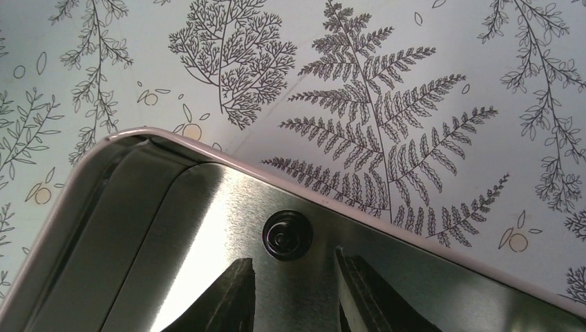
From the viewpoint of this photo, the spot at (x=134, y=211) is one hundred six millimetres away.
From the viewpoint of this photo, the spot at (x=289, y=138) is one hundred thirty millimetres away.
From the viewpoint of this photo, the spot at (x=417, y=154) is one hundred twenty-seven millimetres away.
From the viewpoint of this photo, the spot at (x=505, y=119) is one hundred twenty-seven millimetres away.
From the viewpoint of this photo, the spot at (x=479, y=177) is one hundred twenty-four millimetres away.
